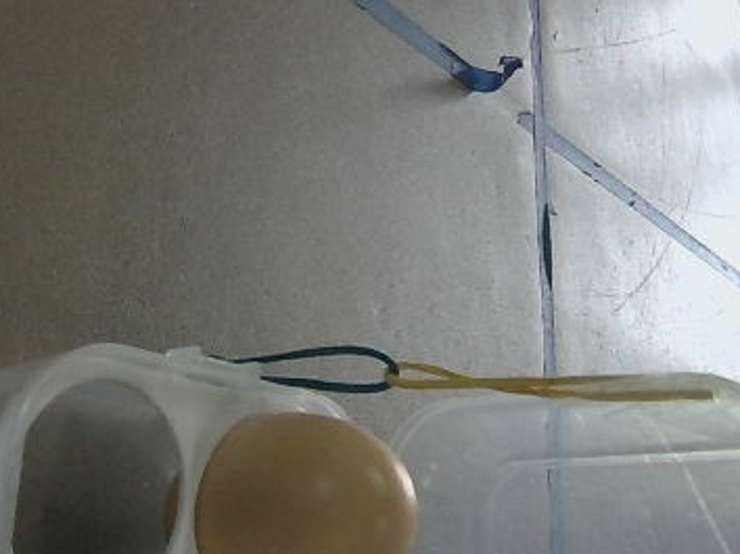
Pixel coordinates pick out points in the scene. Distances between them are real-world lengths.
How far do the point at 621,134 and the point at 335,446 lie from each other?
391 millimetres

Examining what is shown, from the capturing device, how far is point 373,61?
34.5cm

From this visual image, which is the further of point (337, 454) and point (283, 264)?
point (283, 264)

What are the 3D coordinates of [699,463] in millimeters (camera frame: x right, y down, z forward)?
(81, 46, 248)

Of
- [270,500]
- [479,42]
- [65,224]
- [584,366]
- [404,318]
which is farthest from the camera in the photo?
[584,366]

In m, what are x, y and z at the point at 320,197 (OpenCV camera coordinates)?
(-0.016, -0.025, 0.306)

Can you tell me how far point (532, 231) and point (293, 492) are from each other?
259 millimetres

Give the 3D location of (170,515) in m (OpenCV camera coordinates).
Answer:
(-0.042, 0.050, 0.203)

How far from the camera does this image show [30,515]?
20.0 centimetres

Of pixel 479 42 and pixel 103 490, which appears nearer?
pixel 103 490

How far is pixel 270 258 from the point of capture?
281 mm

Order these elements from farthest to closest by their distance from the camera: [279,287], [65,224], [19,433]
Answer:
[279,287], [65,224], [19,433]

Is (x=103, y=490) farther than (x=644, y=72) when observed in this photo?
No

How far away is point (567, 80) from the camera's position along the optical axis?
1.629 ft

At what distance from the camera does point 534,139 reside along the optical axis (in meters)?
0.45

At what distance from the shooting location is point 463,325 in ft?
1.21

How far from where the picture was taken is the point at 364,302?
0.32 meters

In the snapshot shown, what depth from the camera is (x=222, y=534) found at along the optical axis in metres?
0.20

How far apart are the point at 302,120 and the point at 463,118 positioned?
0.11 meters

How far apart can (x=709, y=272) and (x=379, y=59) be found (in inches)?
14.92

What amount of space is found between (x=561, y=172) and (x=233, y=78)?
23.2 centimetres

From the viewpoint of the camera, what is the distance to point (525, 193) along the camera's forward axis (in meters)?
0.43

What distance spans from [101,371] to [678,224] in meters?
0.49
